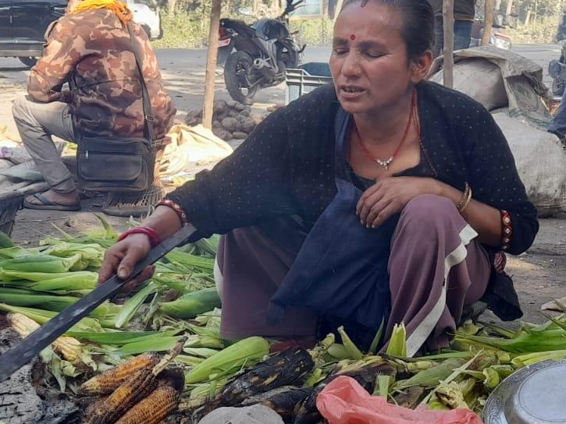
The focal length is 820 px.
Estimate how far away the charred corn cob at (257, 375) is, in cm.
250.4
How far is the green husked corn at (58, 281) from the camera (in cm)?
334.8
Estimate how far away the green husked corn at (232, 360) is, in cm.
271.9
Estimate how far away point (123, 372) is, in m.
2.48
